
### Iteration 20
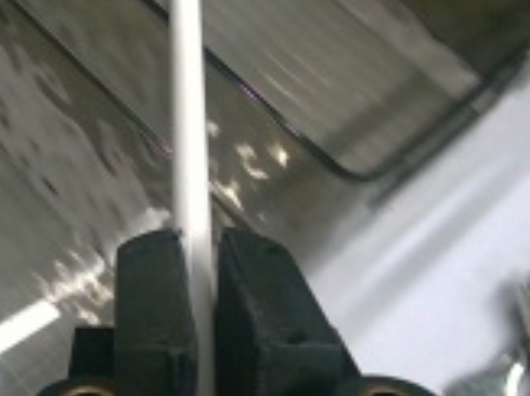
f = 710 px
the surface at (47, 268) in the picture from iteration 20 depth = 23 centimetres
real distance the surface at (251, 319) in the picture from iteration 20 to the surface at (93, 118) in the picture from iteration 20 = 13 centimetres

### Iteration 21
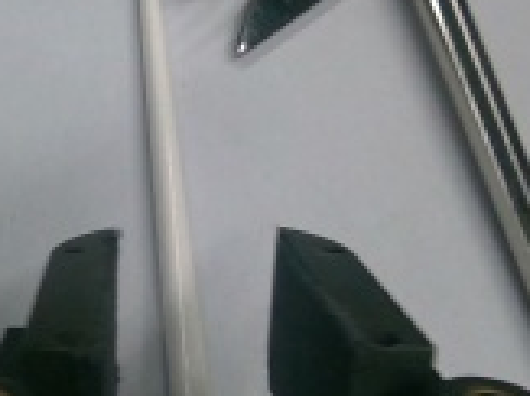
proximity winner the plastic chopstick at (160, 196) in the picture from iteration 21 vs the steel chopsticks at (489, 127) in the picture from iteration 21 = the plastic chopstick

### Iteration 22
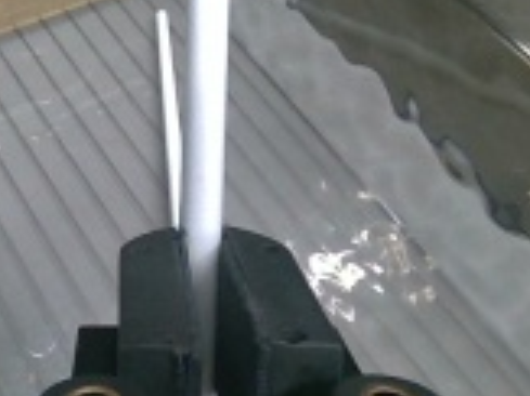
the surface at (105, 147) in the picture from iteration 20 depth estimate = 20 centimetres
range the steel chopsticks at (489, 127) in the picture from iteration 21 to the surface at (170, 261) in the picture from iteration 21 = 9 centimetres
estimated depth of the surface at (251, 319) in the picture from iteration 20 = 8 centimetres
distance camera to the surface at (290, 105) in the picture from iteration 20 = 31 centimetres
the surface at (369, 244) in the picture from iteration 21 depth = 16 centimetres
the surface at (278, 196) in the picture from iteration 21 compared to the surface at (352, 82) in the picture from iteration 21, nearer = the surface at (278, 196) in the picture from iteration 21
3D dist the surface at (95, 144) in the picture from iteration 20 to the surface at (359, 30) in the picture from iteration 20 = 18 centimetres
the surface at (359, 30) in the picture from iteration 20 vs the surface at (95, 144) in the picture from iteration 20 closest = the surface at (95, 144) in the picture from iteration 20
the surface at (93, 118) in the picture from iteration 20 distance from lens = 20 centimetres
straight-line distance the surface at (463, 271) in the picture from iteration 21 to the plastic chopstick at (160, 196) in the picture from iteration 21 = 7 centimetres
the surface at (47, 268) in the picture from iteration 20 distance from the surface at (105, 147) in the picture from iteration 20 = 6 centimetres
